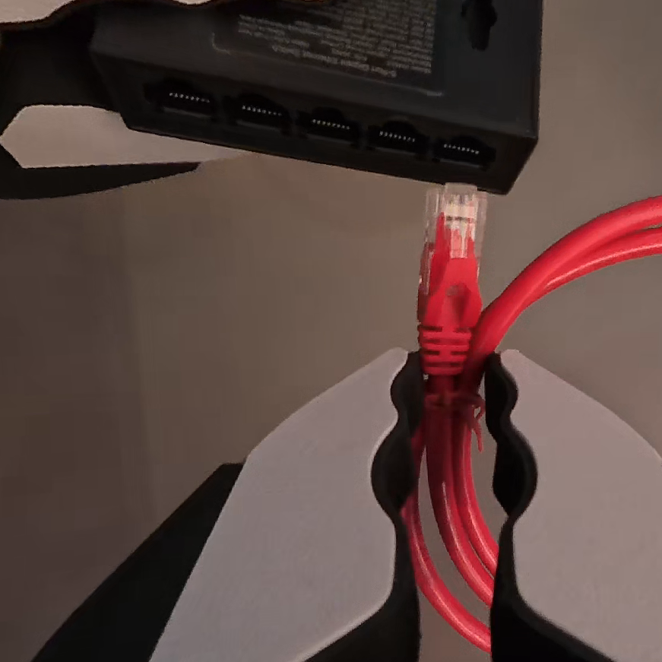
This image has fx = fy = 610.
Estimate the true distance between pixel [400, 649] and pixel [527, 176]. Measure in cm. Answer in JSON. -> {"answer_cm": 28.6}
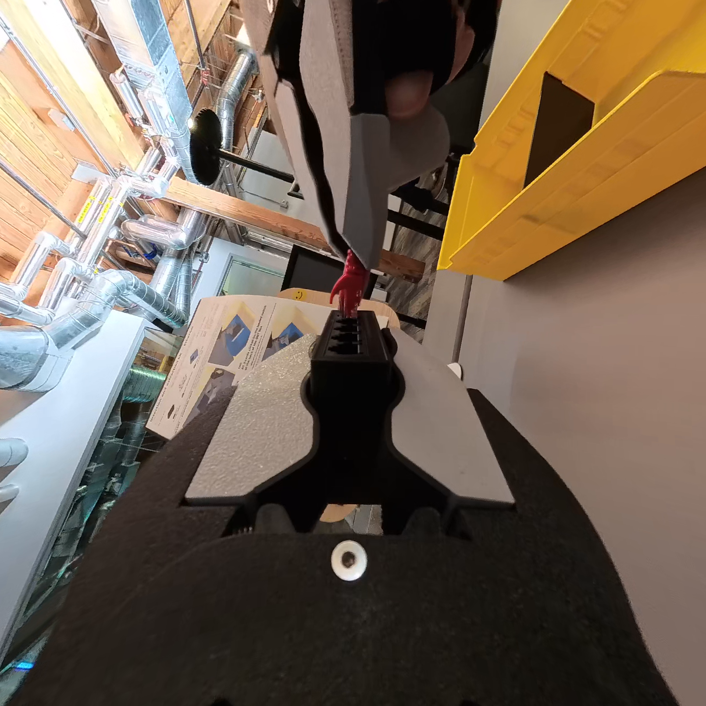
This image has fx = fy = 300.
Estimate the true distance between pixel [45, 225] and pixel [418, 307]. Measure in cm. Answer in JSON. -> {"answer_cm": 344.1}
